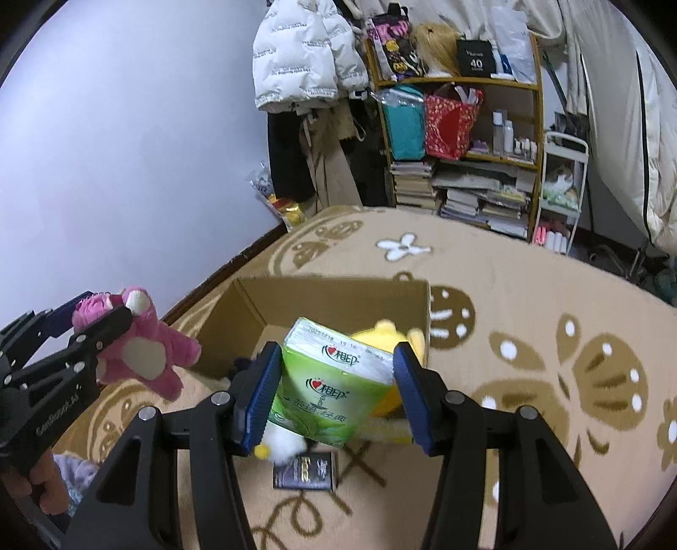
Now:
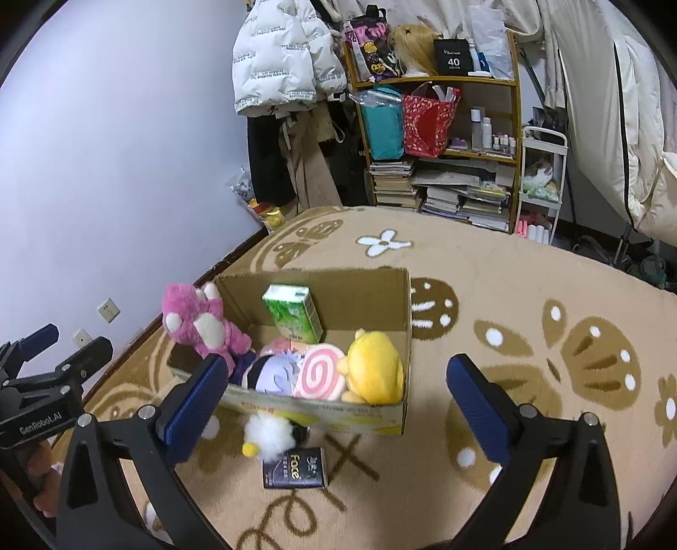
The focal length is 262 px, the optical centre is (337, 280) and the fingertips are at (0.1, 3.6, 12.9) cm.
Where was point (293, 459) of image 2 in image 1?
[304, 462]
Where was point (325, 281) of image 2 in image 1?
[344, 288]
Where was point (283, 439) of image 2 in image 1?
[294, 443]
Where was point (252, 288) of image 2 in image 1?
[271, 291]
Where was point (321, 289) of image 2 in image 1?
[340, 294]
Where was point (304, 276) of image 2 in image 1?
[324, 283]
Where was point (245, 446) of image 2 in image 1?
[257, 448]
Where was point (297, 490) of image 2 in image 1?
[305, 491]
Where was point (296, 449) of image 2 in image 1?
[307, 453]
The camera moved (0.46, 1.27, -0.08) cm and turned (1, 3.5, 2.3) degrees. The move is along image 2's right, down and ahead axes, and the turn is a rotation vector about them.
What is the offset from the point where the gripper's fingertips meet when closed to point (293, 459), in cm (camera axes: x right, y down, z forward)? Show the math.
Same point in image 1: (304, 462)
Lens distortion: too large to triangulate
Depth ~ 21.8 cm
Right of the camera ~ -4.5 cm
Down from the camera ~ 18.2 cm
From the fingertips = (right, down, depth) - fingertips = (-4.5, 18.2, 21.8) - (0.1, 3.6, 12.9) = (-4.6, 14.6, 8.9) cm
If I closed now, would that point be between the fingertips? no
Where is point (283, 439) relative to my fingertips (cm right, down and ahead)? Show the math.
Same point in image 1: (294, 443)
Lens distortion: too large to triangulate
Depth ~ 21.6 cm
Right of the camera ~ -5.3 cm
Down from the camera ~ 15.4 cm
From the fingertips = (right, down, depth) - fingertips = (-5.3, 15.4, 21.6) - (0.1, 3.6, 12.9) = (-5.4, 11.8, 8.7) cm
If I closed now, would that point be between the fingertips? no
